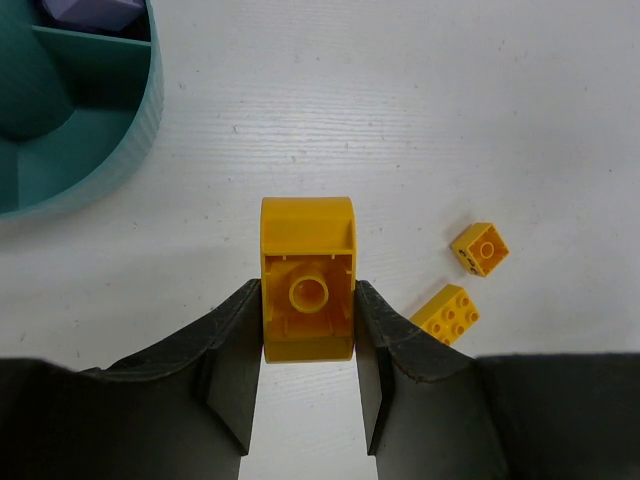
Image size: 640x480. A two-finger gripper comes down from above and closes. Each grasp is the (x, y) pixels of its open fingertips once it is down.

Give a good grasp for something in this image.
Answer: [[441, 262], [503, 233]]

